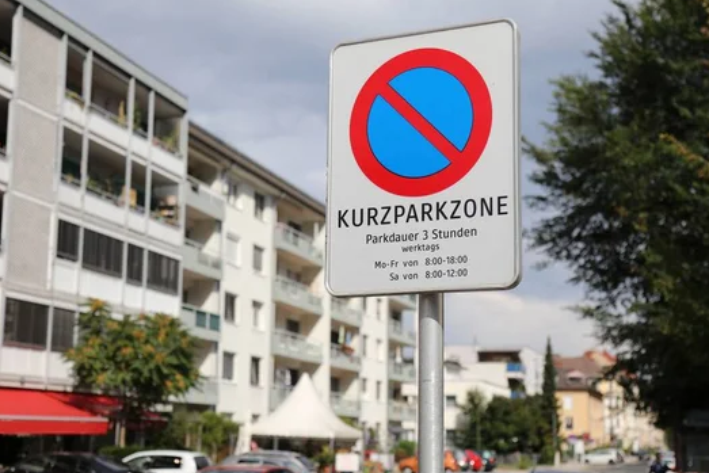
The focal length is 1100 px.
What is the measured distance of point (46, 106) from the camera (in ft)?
120

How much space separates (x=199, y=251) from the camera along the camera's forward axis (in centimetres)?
4877

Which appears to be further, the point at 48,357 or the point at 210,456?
the point at 210,456

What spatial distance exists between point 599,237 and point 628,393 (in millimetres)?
4359

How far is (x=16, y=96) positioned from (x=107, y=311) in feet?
25.0

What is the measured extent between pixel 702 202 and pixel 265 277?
35434 mm

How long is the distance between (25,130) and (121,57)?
7297 millimetres

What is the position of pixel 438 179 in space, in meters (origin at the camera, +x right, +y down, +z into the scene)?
(0.25, -0.17, 3.25)

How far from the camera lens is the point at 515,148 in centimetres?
319

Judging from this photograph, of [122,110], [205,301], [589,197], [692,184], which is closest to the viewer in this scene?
[692,184]

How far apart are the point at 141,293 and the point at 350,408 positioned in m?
26.6

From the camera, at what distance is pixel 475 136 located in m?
3.23

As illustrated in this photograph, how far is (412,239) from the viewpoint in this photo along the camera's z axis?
3.25 m

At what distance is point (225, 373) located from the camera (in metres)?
51.6

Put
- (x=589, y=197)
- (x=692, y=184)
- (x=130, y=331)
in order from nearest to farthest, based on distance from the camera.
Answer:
(x=692, y=184) < (x=589, y=197) < (x=130, y=331)

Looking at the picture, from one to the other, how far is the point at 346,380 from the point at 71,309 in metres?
33.3

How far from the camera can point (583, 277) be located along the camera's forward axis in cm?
2980

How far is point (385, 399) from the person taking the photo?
2885 inches

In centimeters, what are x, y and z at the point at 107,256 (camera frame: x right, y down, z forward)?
(-898, 74, 3994)

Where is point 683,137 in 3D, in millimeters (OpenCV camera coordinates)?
(7840, -2355, 26014)

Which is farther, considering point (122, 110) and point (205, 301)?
point (205, 301)

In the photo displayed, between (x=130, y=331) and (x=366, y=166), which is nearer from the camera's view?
(x=366, y=166)

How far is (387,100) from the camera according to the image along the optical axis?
340 centimetres
